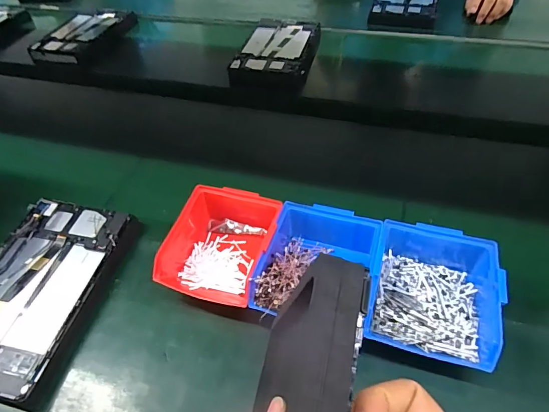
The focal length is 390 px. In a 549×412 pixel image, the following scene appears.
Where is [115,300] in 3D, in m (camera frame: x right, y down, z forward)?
(-0.196, 0.117, 0.479)

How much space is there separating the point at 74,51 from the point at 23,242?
567 mm

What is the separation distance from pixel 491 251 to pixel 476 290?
48 millimetres

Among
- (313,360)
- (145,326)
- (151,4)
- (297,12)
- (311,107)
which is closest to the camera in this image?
(313,360)

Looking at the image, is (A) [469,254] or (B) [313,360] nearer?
(B) [313,360]

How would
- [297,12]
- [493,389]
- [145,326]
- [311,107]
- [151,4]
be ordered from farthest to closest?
[151,4]
[297,12]
[311,107]
[145,326]
[493,389]

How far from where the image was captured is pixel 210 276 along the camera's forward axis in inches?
18.66

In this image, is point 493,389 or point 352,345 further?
point 493,389

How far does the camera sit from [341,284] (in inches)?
6.93

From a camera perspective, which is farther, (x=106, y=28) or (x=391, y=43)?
(x=391, y=43)

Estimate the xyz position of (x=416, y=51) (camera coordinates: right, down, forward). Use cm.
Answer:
(49.1, -53.4, 134.1)

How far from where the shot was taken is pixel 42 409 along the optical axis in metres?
0.40

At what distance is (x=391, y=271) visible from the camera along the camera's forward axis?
17.88 inches

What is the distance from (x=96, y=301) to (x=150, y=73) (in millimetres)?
1234

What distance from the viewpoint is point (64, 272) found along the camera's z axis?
0.47 m

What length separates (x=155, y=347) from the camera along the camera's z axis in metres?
0.44

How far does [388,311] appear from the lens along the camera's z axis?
42.3cm

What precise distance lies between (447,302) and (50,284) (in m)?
0.46

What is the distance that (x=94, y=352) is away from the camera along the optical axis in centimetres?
44.1

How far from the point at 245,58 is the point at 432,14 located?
45.1 centimetres

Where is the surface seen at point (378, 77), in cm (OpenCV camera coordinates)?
(38.3, -47.1, 141.8)

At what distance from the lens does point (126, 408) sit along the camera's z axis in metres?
0.39

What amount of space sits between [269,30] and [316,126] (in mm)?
253
